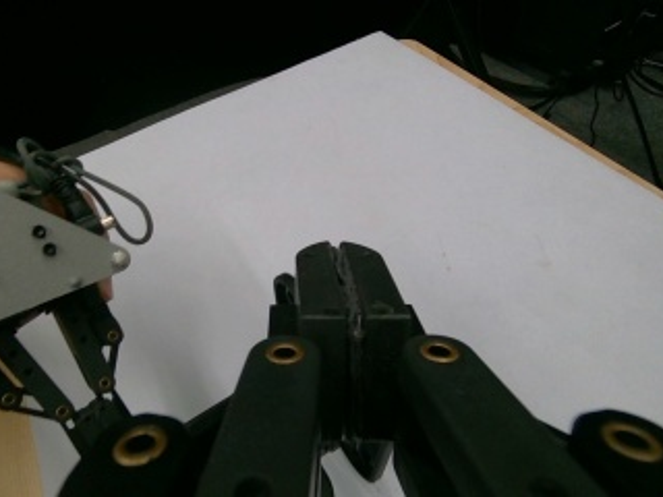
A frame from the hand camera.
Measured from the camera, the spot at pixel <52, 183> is 17.6 cm away.
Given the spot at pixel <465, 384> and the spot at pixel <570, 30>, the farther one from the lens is the spot at pixel <570, 30>.
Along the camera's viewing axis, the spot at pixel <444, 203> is 39.9 cm out.
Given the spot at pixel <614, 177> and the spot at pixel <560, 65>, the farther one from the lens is the spot at pixel <560, 65>.
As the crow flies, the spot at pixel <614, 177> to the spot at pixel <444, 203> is 15.2 cm.
